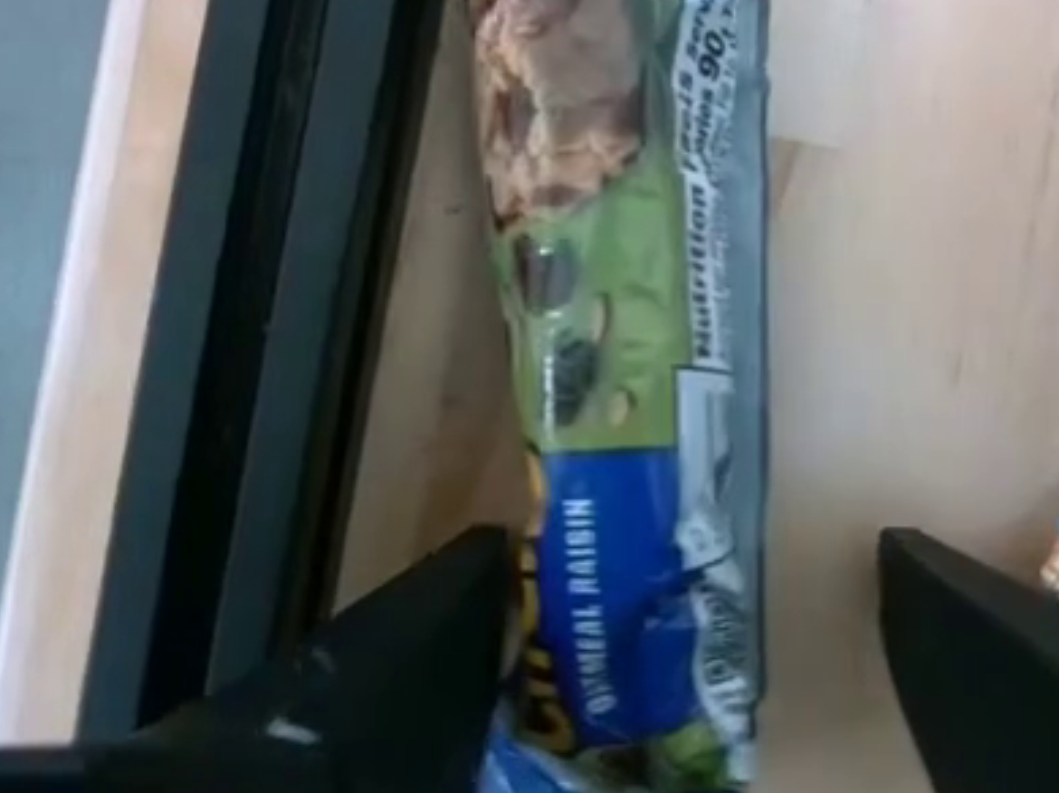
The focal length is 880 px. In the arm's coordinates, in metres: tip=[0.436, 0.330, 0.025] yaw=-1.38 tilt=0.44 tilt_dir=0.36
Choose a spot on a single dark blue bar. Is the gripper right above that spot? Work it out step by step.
Single dark blue bar: at (620, 376)
Where the gripper would land: (694, 563)
Offset right in the picture ≈ -0.006 m
Offset up in the picture ≈ 0.021 m
Picture right, in the arm's axes = (cos(yaw), sin(yaw)) = (cos(-1.38), sin(-1.38)) = (0.190, -0.982)
Picture up, in the arm's axes = (-sin(yaw), cos(yaw)) = (0.982, 0.190)
Move = offset right * picture right + offset up * picture up = -0.006 * (0.190, -0.982) + 0.021 * (0.982, 0.190) = (0.019, 0.010) m
Goal = tip + move = (0.436, 0.330) + (0.019, 0.010) = (0.455, 0.340) m
Distance to move = sqrt(0.019^2 + 0.010^2) = 0.021 m
Lined up (within 0.02 m)? 0.021 >= 0.02, so no
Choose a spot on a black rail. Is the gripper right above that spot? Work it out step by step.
Black rail: at (256, 321)
Where the gripper would land: (694, 563)
Offset right in the picture ≈ -0.047 m
Offset up in the picture ≈ 0.027 m
Picture right, in the arm's axes = (cos(yaw), sin(yaw)) = (cos(-1.38), sin(-1.38)) = (0.190, -0.982)
Picture up, in the arm's axes = (-sin(yaw), cos(yaw)) = (0.982, 0.190)
Move = offset right * picture right + offset up * picture up = -0.047 * (0.190, -0.982) + 0.027 * (0.982, 0.190) = (0.018, 0.051) m
Goal = tip + move = (0.436, 0.330) + (0.018, 0.051) = (0.454, 0.381) m
Distance to move = sqrt(0.018^2 + 0.051^2) = 0.054 m
Lined up (within 0.02 m)? 0.054 >= 0.02, so no
